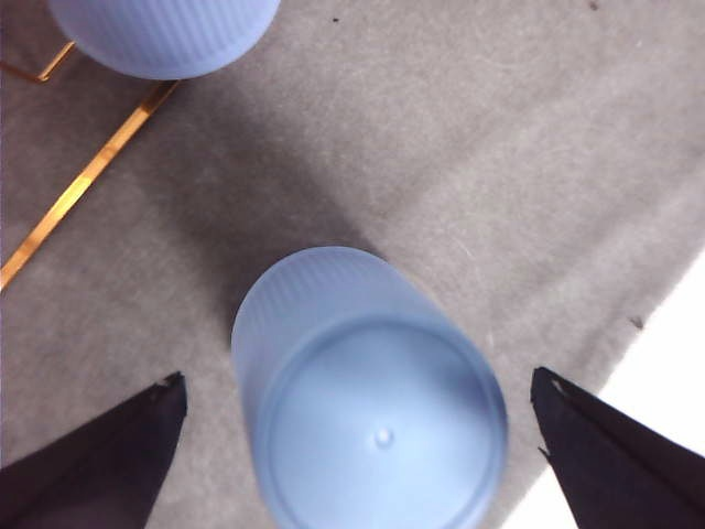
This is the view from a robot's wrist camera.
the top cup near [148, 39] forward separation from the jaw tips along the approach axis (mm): 69
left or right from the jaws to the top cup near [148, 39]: left
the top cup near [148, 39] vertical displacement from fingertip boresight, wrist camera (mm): up: 82
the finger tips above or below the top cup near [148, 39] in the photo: below
